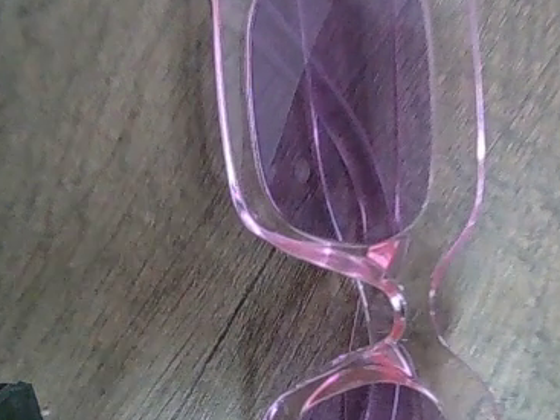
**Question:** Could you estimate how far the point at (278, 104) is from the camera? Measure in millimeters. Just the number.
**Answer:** 126

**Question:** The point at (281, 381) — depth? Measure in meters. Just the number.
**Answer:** 0.131

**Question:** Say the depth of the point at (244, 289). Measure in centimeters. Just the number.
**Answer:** 12.9

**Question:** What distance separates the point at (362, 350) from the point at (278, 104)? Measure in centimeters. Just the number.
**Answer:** 5.6

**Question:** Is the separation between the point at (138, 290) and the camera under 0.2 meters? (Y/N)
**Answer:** Y

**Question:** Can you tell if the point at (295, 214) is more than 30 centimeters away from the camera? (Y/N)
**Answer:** N

